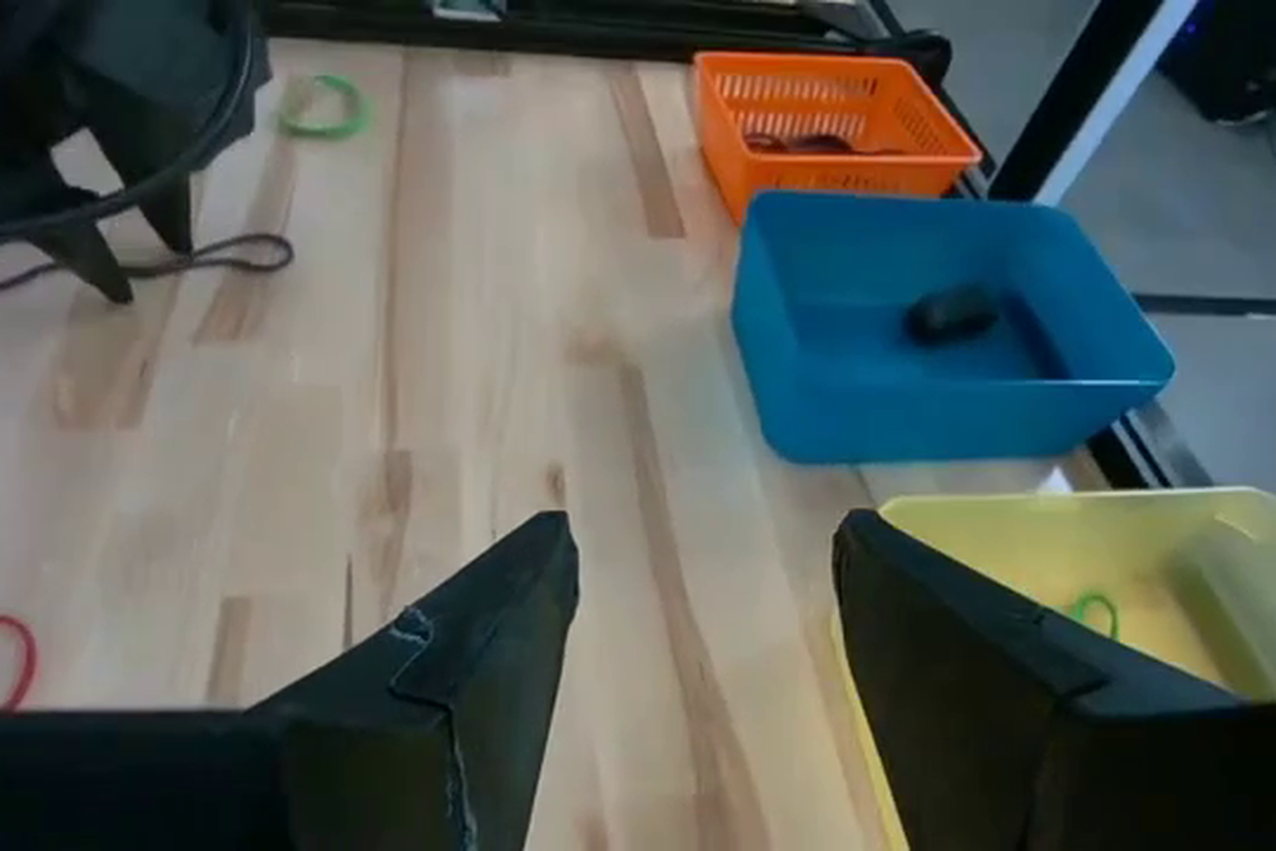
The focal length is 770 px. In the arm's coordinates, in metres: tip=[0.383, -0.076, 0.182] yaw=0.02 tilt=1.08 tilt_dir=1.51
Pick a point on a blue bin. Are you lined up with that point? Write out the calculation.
Blue bin: pixel (1007, 393)
Where the gripper would land if lowered vertically: (593, 847)
Offset right in the picture ≈ 0.161 m
Offset up in the picture ≈ 0.163 m
Picture right, in the arm's axes = (cos(yaw), sin(yaw)) = (cos(0.02), sin(0.02)) = (1.000, 0.020)
Picture up, in the arm's axes = (-sin(yaw), cos(yaw)) = (-0.020, 1.000)
Move = offset right * picture right + offset up * picture up = 0.161 * (1.000, 0.020) + 0.163 * (-0.020, 1.000) = (0.158, 0.166) m
New position = tip + move = (0.383, -0.076) + (0.158, 0.166) = (0.541, 0.090) m
Length of the move = sqrt(0.158^2 + 0.166^2) = 0.229 m
Lined up (within 0.02 m)? 0.229 >= 0.02, so no
